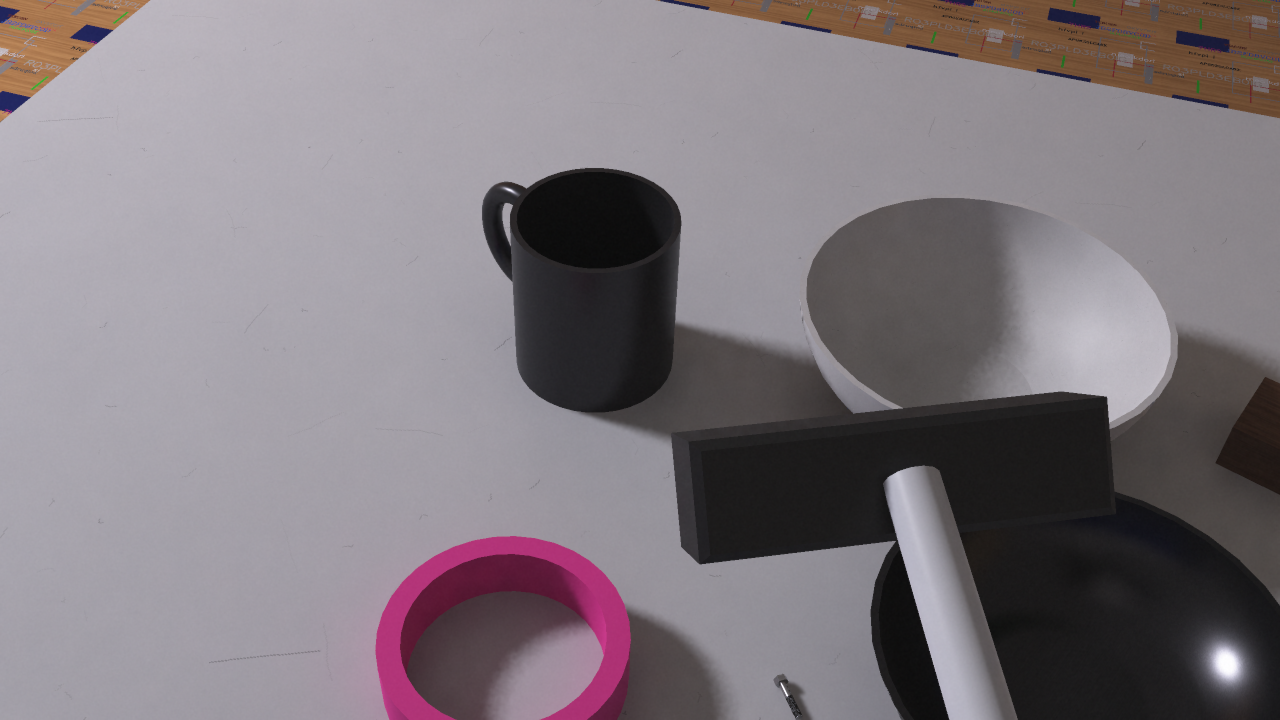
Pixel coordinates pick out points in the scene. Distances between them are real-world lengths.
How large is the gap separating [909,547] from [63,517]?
0.418m

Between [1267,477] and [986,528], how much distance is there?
36.9cm

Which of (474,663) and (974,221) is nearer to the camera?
(474,663)

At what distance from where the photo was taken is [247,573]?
0.538 meters

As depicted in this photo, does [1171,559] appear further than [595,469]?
No

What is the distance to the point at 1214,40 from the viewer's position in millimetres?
2447

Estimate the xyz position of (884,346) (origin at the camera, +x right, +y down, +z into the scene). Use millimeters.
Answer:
(117, -6, 639)

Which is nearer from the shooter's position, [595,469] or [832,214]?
[595,469]

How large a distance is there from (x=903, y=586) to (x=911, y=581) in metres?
0.257

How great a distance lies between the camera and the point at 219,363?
62.6 centimetres

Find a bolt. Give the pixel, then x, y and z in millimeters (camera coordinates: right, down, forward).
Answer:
(788,695), at (56, 126, 500)

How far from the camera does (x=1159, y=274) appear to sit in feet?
2.276

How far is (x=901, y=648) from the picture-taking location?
0.497 m

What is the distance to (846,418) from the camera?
284 mm

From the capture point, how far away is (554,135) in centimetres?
77.0

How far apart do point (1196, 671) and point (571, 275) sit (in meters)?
0.289

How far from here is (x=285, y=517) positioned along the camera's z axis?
22.04 inches

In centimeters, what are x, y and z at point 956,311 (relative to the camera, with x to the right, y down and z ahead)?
(15.5, -2.4, 65.4)
